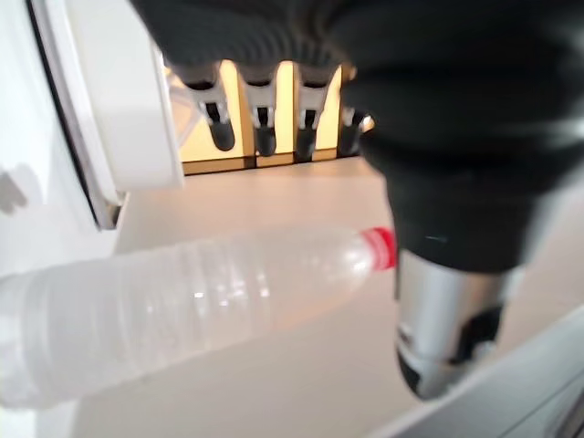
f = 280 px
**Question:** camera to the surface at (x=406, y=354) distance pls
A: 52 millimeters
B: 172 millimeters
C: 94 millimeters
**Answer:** C

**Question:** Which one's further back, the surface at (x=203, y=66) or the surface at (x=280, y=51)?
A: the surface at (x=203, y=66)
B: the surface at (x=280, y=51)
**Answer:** A

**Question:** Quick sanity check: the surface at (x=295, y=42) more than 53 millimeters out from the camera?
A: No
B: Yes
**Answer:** B

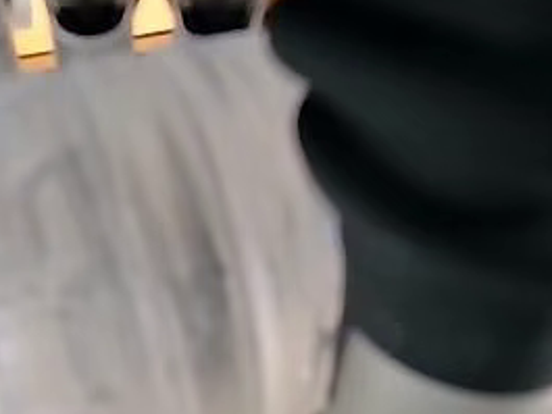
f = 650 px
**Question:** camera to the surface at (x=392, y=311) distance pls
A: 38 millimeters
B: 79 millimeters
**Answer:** B

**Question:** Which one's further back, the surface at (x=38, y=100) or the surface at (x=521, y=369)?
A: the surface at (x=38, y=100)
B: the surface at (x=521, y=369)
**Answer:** A

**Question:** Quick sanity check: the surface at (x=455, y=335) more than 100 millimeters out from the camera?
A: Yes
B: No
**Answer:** B

